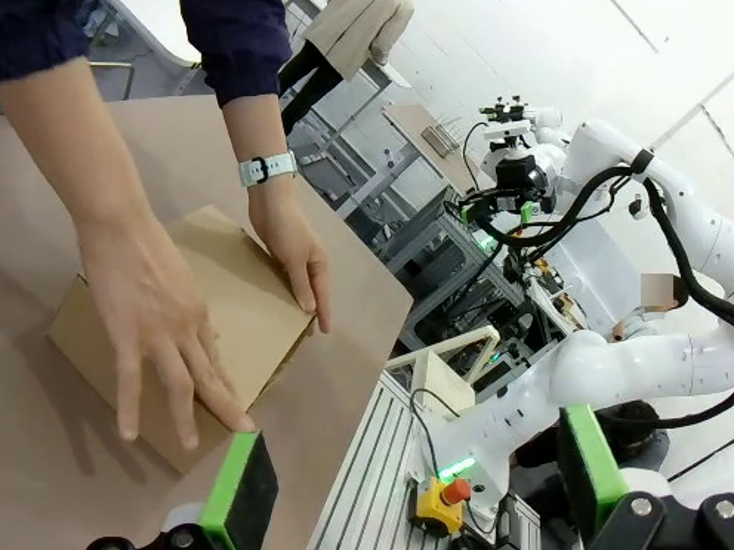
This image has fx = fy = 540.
The camera is separated from the brown cardboard box at (249, 314) by 52.2 cm.
The camera is separated from the surface at (459, 228) by 253.8 cm.
The camera is separated from the yellow emergency-stop button at (449, 496) by 83.3 cm.
The camera is separated from the surface at (335, 417) by 66.7 cm.
The camera is separated from the surface at (3, 297) by 40.4 cm.
The camera is separated from the surface at (549, 98) by 376.3 cm.
Along the camera's viewing axis, the surface at (227, 9) is 54.4 cm out.
